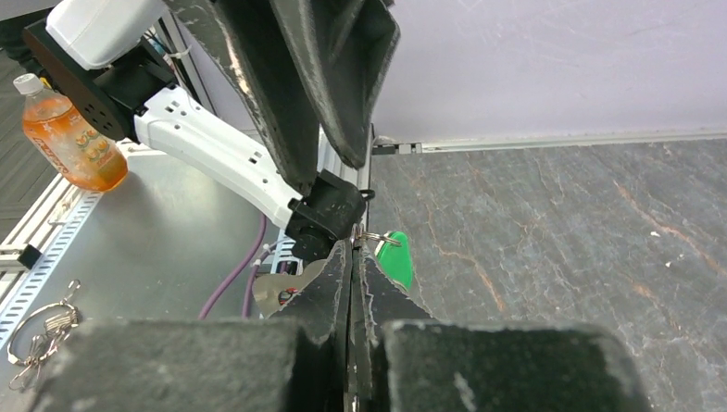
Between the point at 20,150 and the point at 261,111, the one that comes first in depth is the point at 261,111.
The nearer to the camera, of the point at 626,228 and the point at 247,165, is the point at 247,165.
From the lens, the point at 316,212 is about 0.414 m away.
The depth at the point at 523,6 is 0.571 m.
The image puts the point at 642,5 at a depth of 0.563 m.
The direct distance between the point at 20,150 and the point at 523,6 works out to 2.682 m.
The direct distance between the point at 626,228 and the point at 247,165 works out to 0.495 m.
